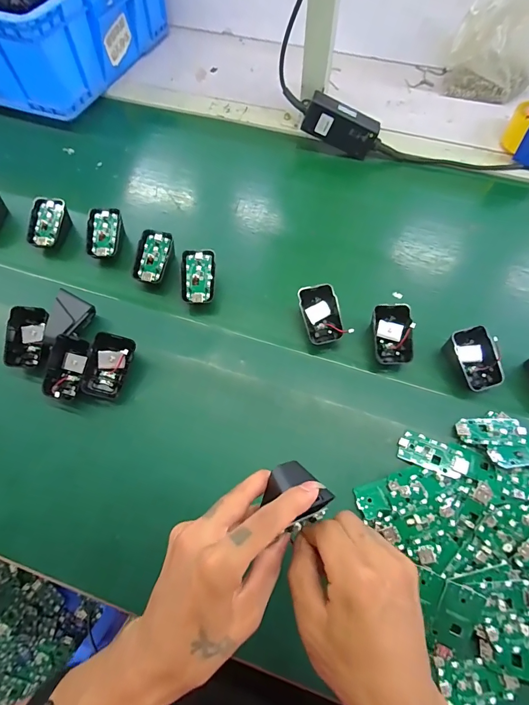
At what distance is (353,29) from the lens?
719 millimetres

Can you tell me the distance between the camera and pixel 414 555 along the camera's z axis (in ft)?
1.08

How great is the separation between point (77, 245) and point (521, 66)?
79.7 cm

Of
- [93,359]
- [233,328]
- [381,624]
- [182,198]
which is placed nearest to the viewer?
[381,624]

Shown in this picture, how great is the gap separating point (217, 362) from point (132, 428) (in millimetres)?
119

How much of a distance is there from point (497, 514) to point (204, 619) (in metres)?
0.27

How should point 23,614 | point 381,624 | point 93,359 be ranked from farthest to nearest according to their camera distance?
point 23,614
point 93,359
point 381,624

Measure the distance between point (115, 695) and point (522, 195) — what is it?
81.2 cm

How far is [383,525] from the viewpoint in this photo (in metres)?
0.34

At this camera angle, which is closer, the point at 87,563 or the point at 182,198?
the point at 87,563

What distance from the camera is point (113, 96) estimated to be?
0.68 m

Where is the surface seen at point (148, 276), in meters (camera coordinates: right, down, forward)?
(-0.149, -0.098, 0.470)

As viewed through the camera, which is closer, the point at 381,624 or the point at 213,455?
the point at 381,624

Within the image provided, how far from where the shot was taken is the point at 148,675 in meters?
0.22

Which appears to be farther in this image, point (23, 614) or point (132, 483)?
point (23, 614)

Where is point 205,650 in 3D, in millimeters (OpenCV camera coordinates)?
(-35, 177, 217)

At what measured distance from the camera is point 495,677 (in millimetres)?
309

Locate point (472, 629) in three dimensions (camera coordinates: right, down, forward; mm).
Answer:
(177, 236, 312)

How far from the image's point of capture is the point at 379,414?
0.41m

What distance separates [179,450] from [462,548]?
11.38 inches

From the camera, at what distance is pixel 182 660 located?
0.21 m

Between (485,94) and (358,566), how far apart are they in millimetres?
823

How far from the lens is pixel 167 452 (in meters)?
0.40
